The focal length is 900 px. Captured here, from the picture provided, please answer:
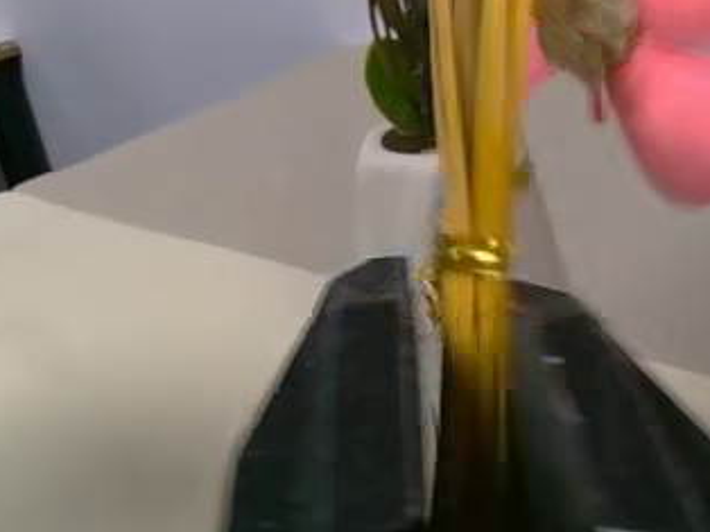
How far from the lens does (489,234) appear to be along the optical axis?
8.5cm

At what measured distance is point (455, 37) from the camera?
90 millimetres

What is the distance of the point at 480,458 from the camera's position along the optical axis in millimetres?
82

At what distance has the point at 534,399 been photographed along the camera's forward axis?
7.2 centimetres

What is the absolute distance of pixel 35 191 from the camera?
713 mm

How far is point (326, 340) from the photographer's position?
8.0 centimetres

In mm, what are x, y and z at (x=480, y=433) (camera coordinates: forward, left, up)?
(82, -11, -15)

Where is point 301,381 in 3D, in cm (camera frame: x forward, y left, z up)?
(7.4, 0.4, -0.9)

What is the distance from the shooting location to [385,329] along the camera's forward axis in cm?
8.0

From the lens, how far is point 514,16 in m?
0.089

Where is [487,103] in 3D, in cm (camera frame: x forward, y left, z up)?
(8.8, -1.3, 1.6)

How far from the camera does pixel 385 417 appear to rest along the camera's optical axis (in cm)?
6.8
